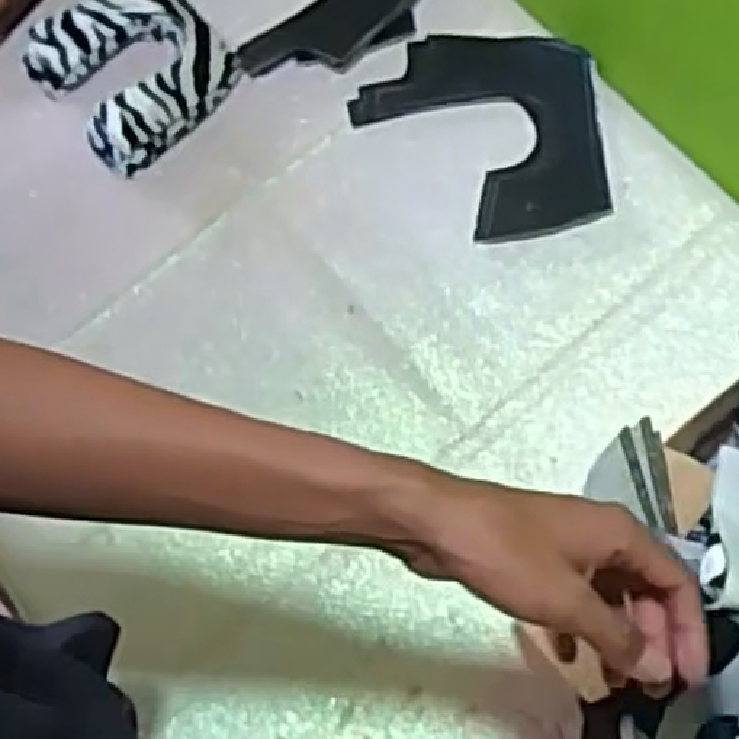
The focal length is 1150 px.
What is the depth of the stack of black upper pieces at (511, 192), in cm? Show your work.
Edges: (349, 121), (599, 123)
Real size ≈ 19.9 cm
Size in the image = √((599 − 349)² + (123 − 121)²) = 250 px
Distance = focal length × real size ÷ size in the image = 1150 × 19.9 ÷ 250 = 91.5 cm
